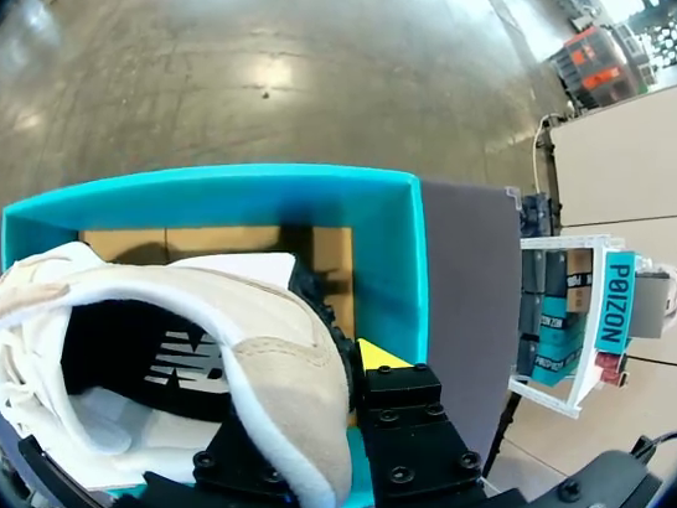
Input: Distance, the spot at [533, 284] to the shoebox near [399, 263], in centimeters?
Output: 124.2 cm
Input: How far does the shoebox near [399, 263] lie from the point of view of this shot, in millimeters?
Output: 190 mm
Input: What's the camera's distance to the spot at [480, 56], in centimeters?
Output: 140.8 cm
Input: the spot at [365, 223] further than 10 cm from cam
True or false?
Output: true
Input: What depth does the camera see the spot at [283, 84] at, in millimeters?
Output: 1033 mm
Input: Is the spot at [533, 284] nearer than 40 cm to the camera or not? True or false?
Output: false
